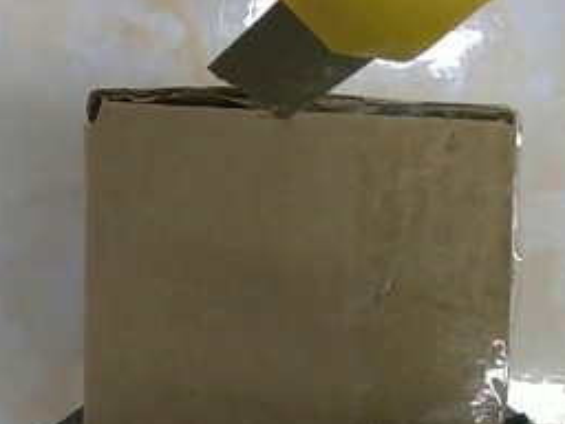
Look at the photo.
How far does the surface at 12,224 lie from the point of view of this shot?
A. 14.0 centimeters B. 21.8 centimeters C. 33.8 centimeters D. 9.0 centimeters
B.
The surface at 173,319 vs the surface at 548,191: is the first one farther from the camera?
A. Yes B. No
B.
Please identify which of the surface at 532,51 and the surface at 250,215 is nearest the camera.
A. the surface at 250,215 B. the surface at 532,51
A.
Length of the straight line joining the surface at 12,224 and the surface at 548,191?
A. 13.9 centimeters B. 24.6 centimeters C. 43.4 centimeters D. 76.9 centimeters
A.
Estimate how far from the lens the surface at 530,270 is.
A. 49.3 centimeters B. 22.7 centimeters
B.
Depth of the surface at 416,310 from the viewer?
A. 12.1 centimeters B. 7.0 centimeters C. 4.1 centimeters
A.
